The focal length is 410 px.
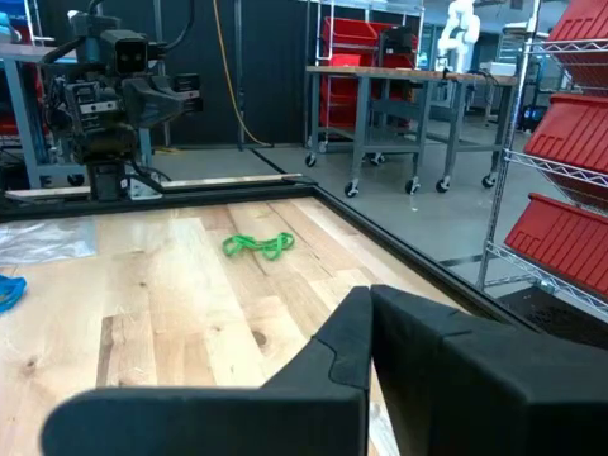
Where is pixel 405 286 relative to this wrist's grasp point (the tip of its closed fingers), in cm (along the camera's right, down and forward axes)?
(10.6, 5.2, 38.0)

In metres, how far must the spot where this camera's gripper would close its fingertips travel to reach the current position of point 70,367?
0.332

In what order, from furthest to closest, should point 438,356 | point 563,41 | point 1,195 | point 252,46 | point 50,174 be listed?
point 252,46 > point 50,174 > point 563,41 > point 1,195 > point 438,356

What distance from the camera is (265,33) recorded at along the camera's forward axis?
465.7 centimetres

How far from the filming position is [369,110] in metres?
3.876

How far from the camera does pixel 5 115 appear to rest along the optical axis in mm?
2998

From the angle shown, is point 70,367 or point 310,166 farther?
point 310,166

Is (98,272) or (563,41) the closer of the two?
(98,272)

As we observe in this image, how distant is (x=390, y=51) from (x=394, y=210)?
7.951ft

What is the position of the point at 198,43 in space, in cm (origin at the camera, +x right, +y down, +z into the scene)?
(-113.8, -199.6, 451.1)

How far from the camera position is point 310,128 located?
15.661 ft

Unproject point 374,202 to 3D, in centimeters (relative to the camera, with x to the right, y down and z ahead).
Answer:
(56.5, -20.7, 325.7)

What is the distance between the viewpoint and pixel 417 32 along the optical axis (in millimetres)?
4727

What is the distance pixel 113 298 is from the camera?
1.482 feet

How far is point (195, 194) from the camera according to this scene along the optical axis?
0.763 metres

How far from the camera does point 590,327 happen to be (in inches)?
26.02

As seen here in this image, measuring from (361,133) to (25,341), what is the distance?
3.270 meters

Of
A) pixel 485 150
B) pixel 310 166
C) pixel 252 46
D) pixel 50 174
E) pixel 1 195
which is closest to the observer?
pixel 1 195

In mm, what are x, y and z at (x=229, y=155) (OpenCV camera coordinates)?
(-807, -801, 4576)

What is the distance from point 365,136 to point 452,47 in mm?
1004

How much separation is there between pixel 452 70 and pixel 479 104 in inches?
55.04

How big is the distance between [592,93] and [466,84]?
2.340 metres

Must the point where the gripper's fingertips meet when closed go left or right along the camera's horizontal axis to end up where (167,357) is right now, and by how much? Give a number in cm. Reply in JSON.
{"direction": "left", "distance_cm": 13.5}

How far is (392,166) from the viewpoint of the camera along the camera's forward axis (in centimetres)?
440.8

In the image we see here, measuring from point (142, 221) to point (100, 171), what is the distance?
0.107 meters

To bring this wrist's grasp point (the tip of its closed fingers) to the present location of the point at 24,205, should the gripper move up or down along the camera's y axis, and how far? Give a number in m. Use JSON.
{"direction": "up", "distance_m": 0.054}

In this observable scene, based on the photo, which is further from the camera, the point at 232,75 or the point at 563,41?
the point at 232,75
